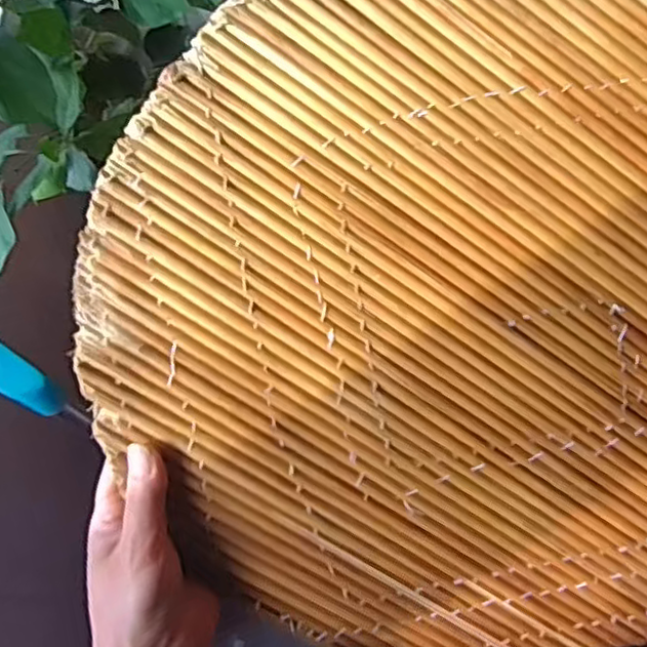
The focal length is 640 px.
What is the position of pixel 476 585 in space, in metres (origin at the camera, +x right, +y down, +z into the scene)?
(0.097, 0.162, 0.397)

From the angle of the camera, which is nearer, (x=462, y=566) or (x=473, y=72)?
(x=473, y=72)

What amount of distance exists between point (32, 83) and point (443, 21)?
501 mm

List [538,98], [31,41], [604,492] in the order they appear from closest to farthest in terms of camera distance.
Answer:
1. [538,98]
2. [604,492]
3. [31,41]

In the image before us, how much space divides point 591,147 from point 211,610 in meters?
0.34

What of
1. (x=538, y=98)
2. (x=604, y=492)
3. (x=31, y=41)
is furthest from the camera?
(x=31, y=41)

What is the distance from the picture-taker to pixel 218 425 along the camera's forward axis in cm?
38.4

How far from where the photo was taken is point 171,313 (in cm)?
37.4

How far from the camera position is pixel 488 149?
34.1cm

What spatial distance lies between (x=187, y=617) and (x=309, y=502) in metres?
0.08

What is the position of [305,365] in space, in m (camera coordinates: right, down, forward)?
(-0.007, 0.022, 0.375)

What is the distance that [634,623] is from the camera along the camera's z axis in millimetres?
391

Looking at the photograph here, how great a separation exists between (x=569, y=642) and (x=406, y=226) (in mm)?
286

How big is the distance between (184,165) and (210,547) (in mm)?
216

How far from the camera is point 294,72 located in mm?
348

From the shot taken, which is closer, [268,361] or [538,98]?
[538,98]

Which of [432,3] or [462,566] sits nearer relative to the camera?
[432,3]

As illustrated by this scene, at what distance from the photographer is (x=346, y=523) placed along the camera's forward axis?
394 mm

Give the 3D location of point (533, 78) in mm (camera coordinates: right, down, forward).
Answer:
(117, -137, 330)

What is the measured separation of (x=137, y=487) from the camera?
377 millimetres

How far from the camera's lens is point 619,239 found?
0.34 m

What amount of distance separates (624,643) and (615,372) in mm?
182

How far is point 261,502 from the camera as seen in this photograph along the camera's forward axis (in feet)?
1.29
